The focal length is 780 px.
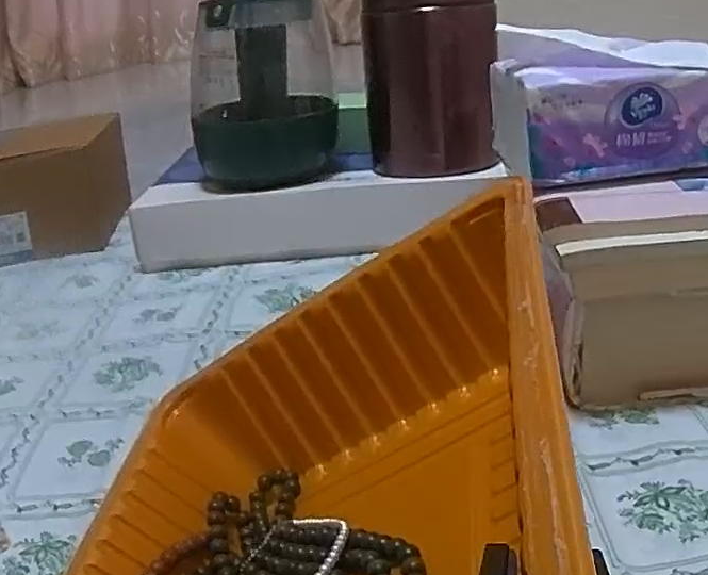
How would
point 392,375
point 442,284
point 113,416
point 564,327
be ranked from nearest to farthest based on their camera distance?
point 442,284 < point 392,375 < point 564,327 < point 113,416

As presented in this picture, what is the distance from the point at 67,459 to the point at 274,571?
20.9 centimetres

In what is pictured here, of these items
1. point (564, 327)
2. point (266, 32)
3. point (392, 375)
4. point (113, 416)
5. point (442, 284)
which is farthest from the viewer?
point (266, 32)

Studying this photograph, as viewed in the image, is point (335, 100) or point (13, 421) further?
point (335, 100)

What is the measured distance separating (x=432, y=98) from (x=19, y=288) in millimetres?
387

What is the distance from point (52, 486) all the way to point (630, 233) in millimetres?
326

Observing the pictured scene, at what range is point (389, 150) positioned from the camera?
2.143 ft

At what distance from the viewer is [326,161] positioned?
66.9 centimetres

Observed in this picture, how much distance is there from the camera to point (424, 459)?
297 millimetres

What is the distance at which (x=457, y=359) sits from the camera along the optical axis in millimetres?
321

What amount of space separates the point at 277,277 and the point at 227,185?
0.350ft

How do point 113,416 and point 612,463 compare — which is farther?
point 113,416

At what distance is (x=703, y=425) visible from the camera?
1.250 feet

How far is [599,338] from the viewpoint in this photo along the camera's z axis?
1.300 feet

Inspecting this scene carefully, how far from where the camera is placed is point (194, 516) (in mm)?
314

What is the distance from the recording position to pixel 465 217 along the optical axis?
29.8 centimetres

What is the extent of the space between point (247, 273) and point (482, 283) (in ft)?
1.150

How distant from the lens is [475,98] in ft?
2.040

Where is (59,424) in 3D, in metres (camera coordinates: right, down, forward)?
(-0.179, 0.075, 0.448)

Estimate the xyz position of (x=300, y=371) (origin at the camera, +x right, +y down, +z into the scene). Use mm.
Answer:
(-25, 37, 363)

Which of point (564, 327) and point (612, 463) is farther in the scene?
point (564, 327)

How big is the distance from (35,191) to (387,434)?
49.3cm

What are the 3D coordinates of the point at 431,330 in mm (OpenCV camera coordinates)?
(31, 17, 322)
